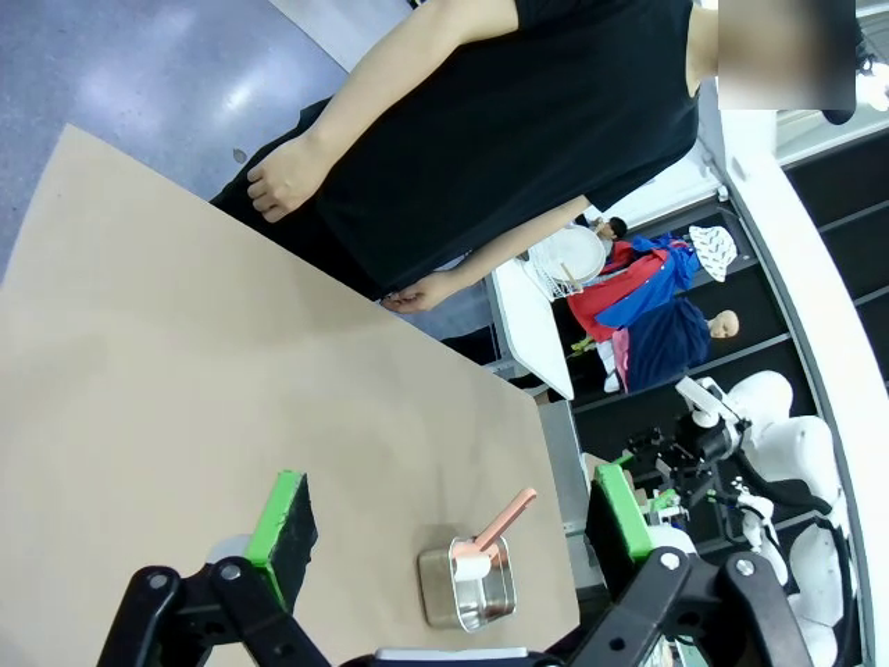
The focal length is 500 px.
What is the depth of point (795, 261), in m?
3.538
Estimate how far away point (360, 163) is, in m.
0.656
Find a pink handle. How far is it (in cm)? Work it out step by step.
Location: (504, 520)
Endpoints: (478, 547), (534, 489)
Span in pixels = sqrt((534 - 478)**2 + (547 - 489)**2) = 81 px
Real span ~ 10.9 cm
Depth = focal length * real span / span in pixels = 500 * 10.9 / 81 = 67.3 cm
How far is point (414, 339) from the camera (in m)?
0.814
